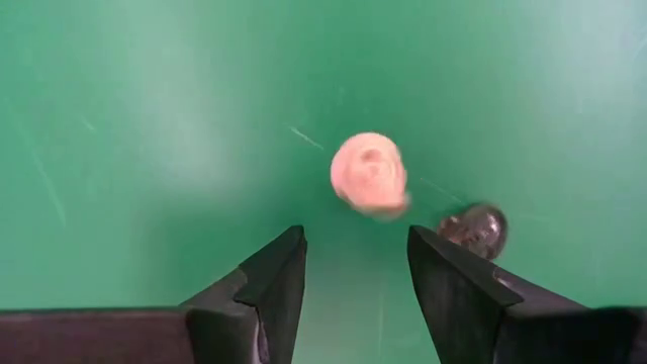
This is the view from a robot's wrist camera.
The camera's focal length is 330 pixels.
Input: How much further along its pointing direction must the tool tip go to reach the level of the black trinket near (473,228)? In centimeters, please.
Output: 0.9
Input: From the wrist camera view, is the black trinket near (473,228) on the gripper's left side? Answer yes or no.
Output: No
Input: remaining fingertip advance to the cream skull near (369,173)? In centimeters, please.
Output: 1.5
